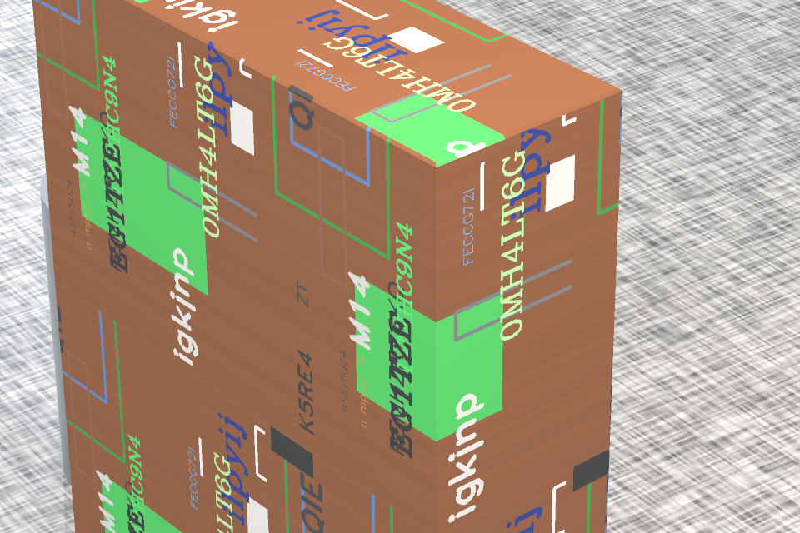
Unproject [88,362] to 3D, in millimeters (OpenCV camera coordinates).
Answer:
(-87, 27, 777)

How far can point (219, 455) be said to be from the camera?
0.737 m

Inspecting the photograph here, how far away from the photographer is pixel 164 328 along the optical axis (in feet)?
2.419

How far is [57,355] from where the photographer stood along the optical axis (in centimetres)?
88.0

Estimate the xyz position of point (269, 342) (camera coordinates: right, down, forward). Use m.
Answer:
(-0.033, 0.019, 0.698)

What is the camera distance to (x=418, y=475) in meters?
0.665

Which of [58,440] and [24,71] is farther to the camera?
[24,71]

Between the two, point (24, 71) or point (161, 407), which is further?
point (24, 71)

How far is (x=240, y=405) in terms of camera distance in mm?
720

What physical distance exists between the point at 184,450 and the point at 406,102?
0.494 feet

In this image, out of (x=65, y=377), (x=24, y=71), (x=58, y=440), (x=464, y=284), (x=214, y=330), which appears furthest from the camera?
(x=24, y=71)

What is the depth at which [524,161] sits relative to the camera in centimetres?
63.7

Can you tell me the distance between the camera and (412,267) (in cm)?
63.8

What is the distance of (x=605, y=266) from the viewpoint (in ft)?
2.203

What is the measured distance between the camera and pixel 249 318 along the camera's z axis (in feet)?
2.302

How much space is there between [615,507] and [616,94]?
10.58 inches

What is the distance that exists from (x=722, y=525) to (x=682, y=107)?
29.6 cm

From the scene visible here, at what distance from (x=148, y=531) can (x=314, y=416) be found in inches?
4.30

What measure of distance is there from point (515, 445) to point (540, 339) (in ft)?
0.093

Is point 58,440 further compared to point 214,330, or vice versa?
point 58,440

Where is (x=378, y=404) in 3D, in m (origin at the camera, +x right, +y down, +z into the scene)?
(-0.005, 0.033, 0.669)

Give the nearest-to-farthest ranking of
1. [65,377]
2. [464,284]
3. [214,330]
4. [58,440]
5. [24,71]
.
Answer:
1. [464,284]
2. [214,330]
3. [65,377]
4. [58,440]
5. [24,71]

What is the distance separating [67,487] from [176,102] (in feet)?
0.795
